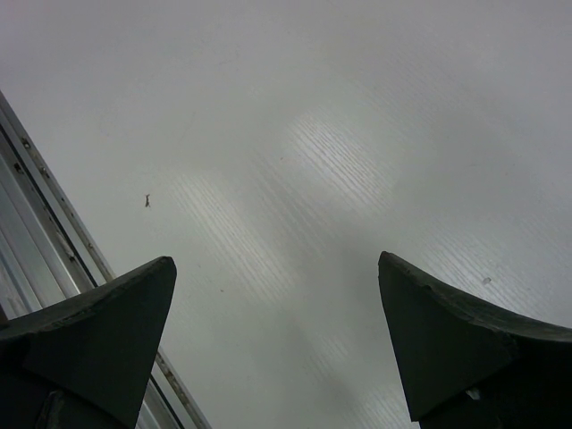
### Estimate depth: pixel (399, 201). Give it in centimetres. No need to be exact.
26 centimetres.

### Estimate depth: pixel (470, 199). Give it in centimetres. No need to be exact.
Close to 25 centimetres.

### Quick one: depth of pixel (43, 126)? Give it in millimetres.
It's about 387 millimetres away.

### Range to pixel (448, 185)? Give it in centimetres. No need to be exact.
Depth: 25 centimetres.

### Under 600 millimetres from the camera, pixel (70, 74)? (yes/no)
yes

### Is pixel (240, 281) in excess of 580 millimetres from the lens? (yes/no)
no

